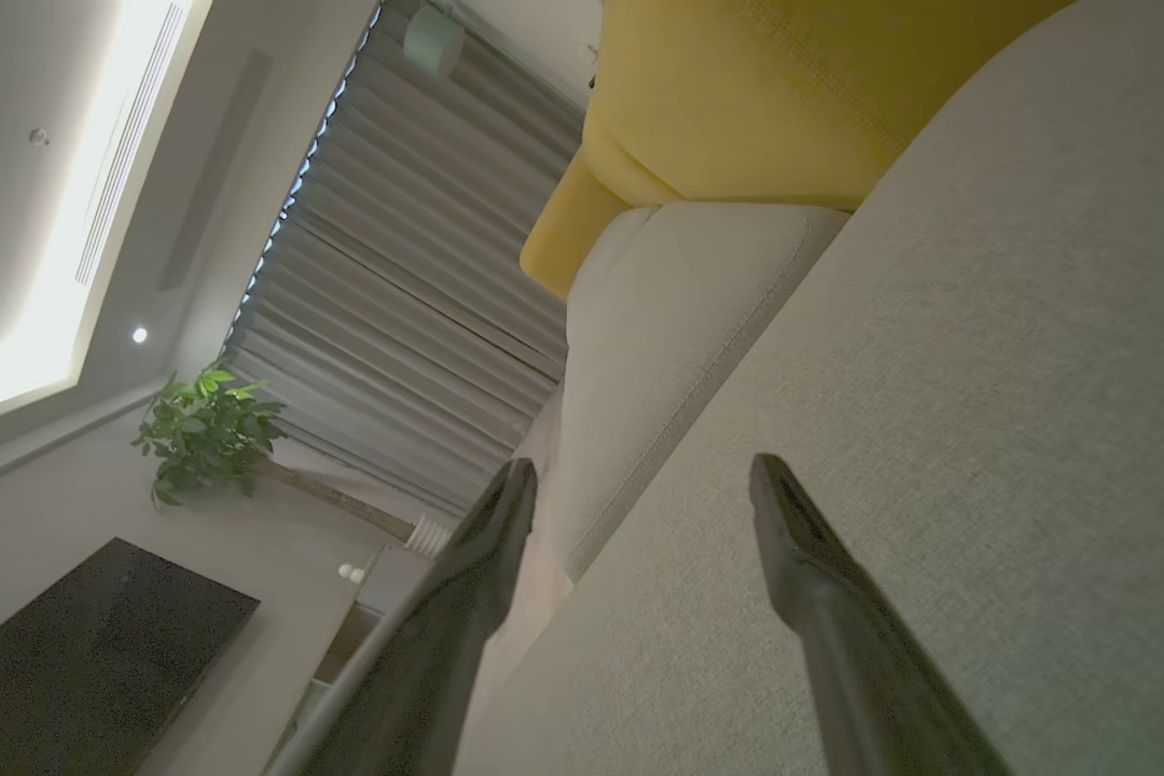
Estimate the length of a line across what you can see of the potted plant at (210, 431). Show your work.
Real size ~ 70.8 cm
Edge pixels: (169, 504), (236, 385)
Size in the image = sqrt((236 - 169)**2 + (504 - 385)**2) = 137 px
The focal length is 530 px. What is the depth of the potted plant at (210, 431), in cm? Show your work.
Depth = focal length * real size / size in the image = 530 * 70.8 / 137 = 273.9 cm
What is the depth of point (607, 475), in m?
0.664
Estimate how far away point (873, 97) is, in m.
0.478
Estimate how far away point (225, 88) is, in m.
2.519
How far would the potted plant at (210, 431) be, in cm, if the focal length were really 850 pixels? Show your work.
Depth = focal length * real size / size in the image = 850 * 70.8 / 137 = 439.3 cm
